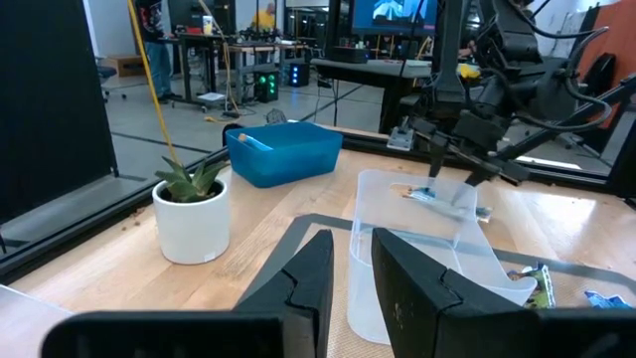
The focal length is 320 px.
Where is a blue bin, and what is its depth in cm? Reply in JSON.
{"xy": [290, 134], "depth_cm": 65.7}
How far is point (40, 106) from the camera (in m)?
1.584
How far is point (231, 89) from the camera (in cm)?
373.7
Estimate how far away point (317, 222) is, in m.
0.446
